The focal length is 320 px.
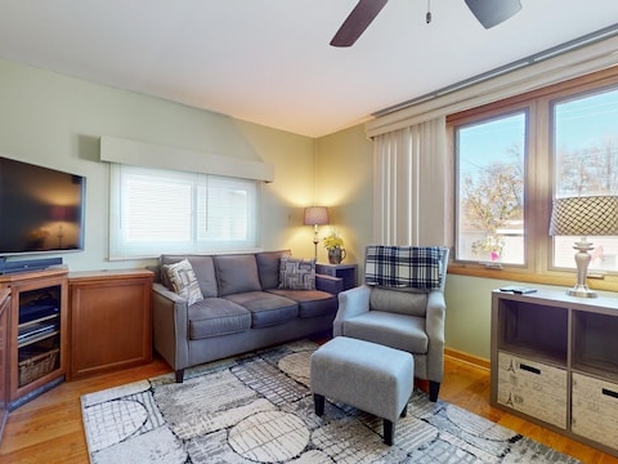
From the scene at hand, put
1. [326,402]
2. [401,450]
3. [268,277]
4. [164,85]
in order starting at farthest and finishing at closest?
1. [268,277]
2. [164,85]
3. [326,402]
4. [401,450]

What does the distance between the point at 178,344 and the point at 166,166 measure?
1.70 metres

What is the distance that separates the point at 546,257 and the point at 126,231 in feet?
11.6

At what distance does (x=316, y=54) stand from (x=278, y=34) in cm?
36

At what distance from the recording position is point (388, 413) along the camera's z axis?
68.6 inches

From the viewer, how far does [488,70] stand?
8.86ft

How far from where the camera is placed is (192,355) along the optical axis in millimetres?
2342

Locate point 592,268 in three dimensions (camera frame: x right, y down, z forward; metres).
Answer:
(1.95, 0.26, 2.47)

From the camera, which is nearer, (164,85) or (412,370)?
(412,370)

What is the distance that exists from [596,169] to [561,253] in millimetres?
620

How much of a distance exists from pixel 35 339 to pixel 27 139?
5.15 ft

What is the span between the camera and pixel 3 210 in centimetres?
187

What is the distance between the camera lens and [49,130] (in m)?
2.42

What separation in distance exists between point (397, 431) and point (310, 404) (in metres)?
0.54

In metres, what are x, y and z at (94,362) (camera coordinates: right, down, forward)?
(-1.66, 1.01, 2.29)

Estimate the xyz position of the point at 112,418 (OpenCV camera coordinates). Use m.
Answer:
(-1.19, 1.12, 1.79)

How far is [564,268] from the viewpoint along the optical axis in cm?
257

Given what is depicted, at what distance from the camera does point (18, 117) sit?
7.49ft

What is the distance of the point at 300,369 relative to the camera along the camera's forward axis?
104 inches

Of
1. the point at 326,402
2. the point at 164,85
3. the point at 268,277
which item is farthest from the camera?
the point at 268,277

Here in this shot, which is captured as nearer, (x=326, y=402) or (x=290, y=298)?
(x=326, y=402)

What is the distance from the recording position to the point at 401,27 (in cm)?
208

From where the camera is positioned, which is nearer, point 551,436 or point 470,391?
point 551,436
